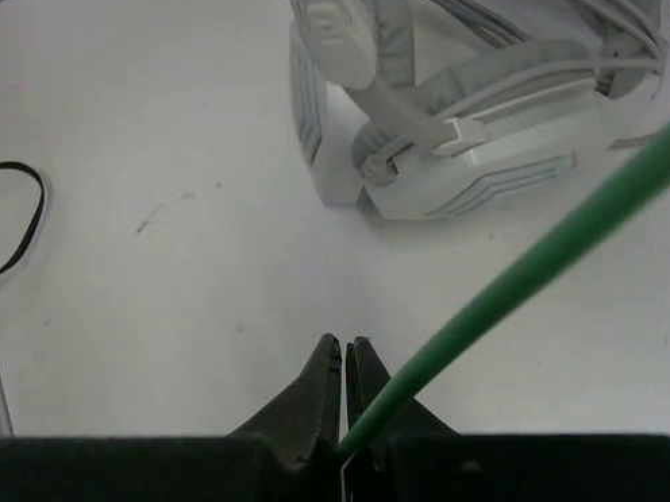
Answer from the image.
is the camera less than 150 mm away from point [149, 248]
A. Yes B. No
B.

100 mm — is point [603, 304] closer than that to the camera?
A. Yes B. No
B.

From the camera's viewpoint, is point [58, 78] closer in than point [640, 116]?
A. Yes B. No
B.

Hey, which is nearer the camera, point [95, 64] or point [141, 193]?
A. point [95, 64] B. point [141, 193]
B.

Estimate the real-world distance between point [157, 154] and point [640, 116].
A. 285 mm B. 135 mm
A.

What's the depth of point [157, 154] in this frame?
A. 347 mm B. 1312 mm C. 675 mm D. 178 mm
A.

